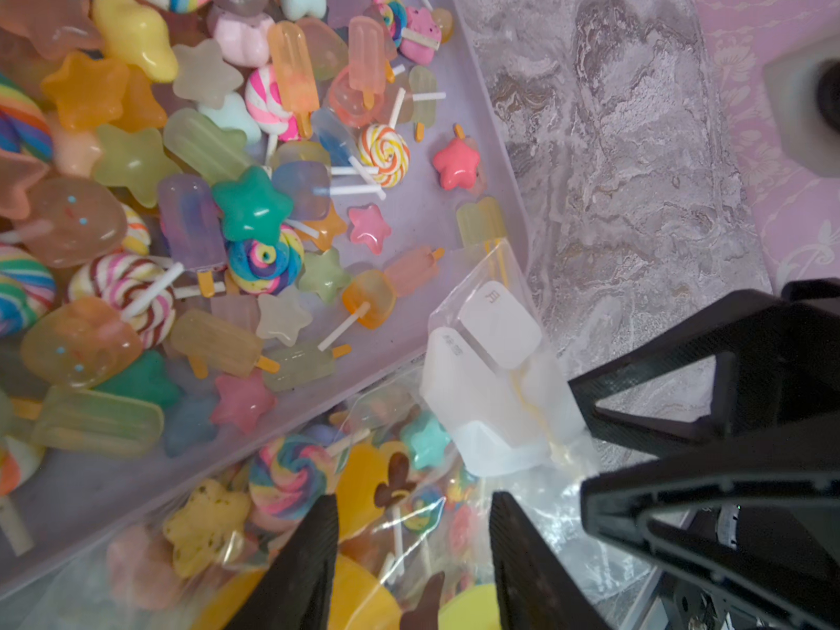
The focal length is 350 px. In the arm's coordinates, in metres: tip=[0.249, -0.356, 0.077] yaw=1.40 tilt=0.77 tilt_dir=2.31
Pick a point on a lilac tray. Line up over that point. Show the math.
Lilac tray: at (89, 493)
Where the gripper would land: (380, 483)
Offset right in the image ~ -0.078 m
Offset up in the image ~ 0.001 m
Image right, in the arm's axes = (cos(yaw), sin(yaw)) = (cos(1.40), sin(1.40)) = (0.170, 0.985)
Image up, in the arm's axes = (-sin(yaw), cos(yaw)) = (-0.985, 0.170)
Move = offset right * image right + offset up * image up = -0.078 * (0.170, 0.985) + 0.001 * (-0.985, 0.170) = (-0.014, -0.077) m
New position = tip + move = (0.249, -0.356) + (-0.014, -0.077) = (0.235, -0.433) m
Length of the move = sqrt((-0.014)**2 + (-0.077)**2) = 0.078 m
Lined up before the move (within 0.02 m)? 0.078 >= 0.02, so no
